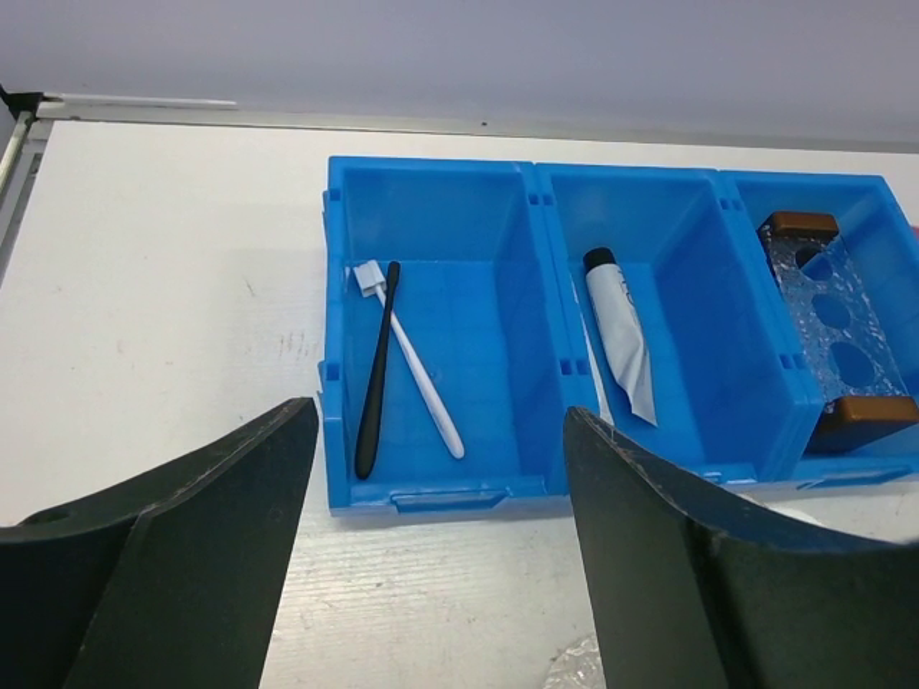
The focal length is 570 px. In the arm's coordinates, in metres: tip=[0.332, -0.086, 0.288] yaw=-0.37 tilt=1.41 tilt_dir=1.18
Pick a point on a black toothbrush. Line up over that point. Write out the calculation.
Black toothbrush: pixel (368, 434)
Spot straight below the gripper: (396, 572)
Gap right in the image ≈ -0.027 m
Gap up in the image ≈ 0.090 m
Image right, in the arm's axes = (cos(yaw), sin(yaw)) = (cos(-0.37), sin(-0.37)) = (0.932, -0.362)
Image up, in the arm's axes = (-sin(yaw), cos(yaw)) = (0.362, 0.932)
Move = gap right × image right + gap up × image up = -0.027 × (0.932, -0.362) + 0.090 × (0.362, 0.932) = (0.007, 0.094) m
New position = tip + move = (0.332, -0.086) + (0.007, 0.094) = (0.339, 0.008) m
Distance to move = √(0.007² + 0.094²) = 0.094 m
Lined up already (within 0.02 m)? 0.094 ≥ 0.02, so no
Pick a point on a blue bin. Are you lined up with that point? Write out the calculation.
Blue bin: pixel (461, 223)
Spot straight below the gripper: (396, 572)
Gap right in the image ≈ 0.032 m
Gap up in the image ≈ 0.255 m
Image right, in the arm's axes = (cos(yaw), sin(yaw)) = (cos(-0.37), sin(-0.37)) = (0.932, -0.362)
Image up, in the arm's axes = (-sin(yaw), cos(yaw)) = (0.362, 0.932)
Move = gap right × image right + gap up × image up = 0.032 × (0.932, -0.362) + 0.255 × (0.362, 0.932) = (0.122, 0.226) m
New position = tip + move = (0.332, -0.086) + (0.122, 0.226) = (0.454, 0.140) m
Distance to move = √(0.122² + 0.226²) = 0.257 m
Lined up (within 0.02 m)? 0.257 ≥ 0.02, so no
